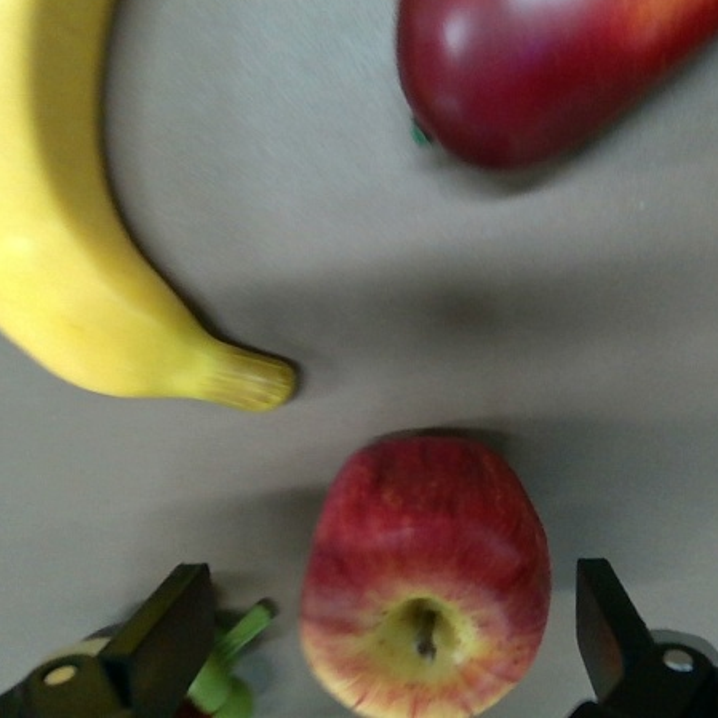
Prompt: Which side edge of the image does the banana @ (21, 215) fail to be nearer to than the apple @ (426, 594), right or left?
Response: Right.

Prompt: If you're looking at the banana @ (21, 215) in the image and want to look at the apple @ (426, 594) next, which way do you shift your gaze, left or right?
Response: Right.

